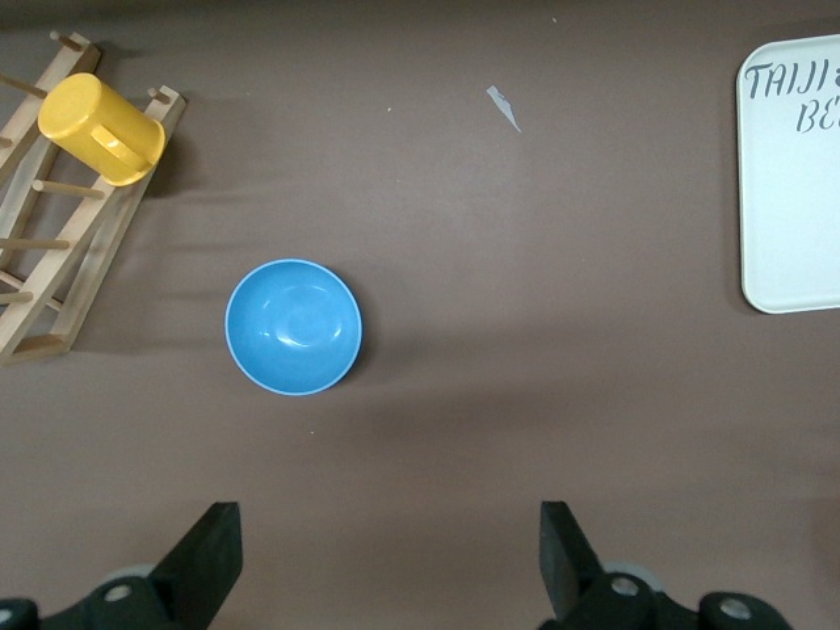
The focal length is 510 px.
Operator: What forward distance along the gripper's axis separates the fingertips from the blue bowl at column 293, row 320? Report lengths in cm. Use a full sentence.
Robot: Measured along the approach axis, the fingertips are short of the blue bowl at column 293, row 320 by 36.8 cm.
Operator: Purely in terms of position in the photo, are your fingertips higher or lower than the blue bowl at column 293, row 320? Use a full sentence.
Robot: The fingertips are lower in the photo.
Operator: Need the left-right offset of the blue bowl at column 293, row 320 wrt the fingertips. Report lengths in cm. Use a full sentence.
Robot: The left-right offset of the blue bowl at column 293, row 320 with respect to the end effector is 12.7 cm to the left.
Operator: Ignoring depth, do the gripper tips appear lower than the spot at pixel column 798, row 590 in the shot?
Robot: No.
